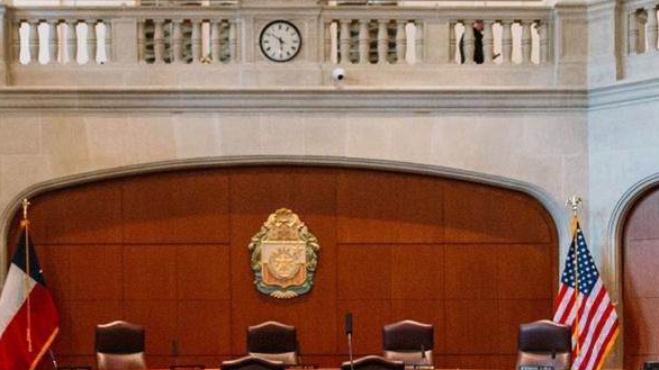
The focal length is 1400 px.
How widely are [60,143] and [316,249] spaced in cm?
267

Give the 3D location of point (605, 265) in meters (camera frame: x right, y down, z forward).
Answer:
(2.62, 0.77, 13.34)

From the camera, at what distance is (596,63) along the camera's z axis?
1350 cm

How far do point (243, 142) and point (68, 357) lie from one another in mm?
2663

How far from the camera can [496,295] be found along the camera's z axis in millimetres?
13612

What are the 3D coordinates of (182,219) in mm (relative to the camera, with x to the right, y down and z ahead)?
(-1425, 339, 13560)

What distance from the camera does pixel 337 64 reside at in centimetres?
1356

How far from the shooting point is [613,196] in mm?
13349

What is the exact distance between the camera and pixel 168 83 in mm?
13480

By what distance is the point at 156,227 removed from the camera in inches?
533

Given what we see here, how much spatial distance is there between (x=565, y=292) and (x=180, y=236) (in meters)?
3.70

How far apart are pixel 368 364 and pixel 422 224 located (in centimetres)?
358

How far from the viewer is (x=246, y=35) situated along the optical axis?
44.3 feet

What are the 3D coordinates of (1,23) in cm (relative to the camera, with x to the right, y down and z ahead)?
(-315, -156, 1342)

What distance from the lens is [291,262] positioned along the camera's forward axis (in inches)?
531

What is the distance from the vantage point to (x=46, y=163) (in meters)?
13.4

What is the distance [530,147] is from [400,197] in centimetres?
134

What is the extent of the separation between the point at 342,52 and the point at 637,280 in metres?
3.54
